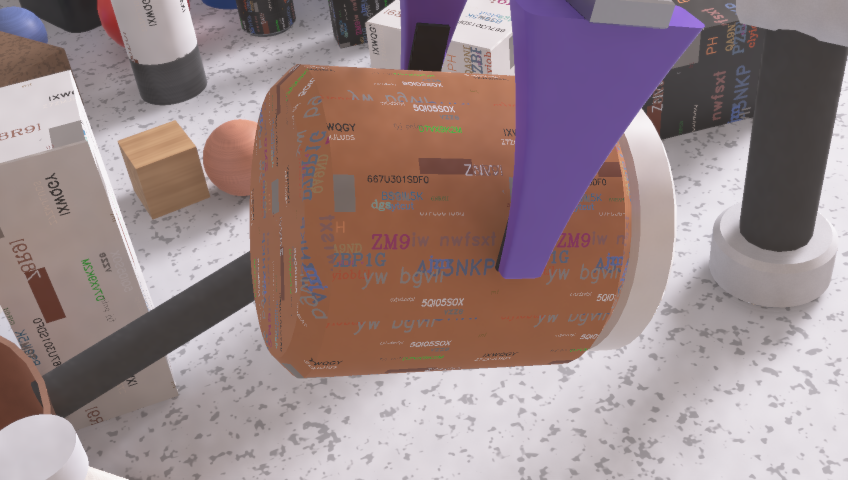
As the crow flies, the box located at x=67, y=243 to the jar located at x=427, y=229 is 321 millimeters.
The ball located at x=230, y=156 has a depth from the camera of 718 millimeters.
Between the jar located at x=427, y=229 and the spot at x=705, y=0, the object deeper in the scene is the spot at x=705, y=0.
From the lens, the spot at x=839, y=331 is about 593 millimeters away.
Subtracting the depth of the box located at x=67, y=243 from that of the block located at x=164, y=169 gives 213 millimeters.
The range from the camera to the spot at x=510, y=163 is 262 millimeters.
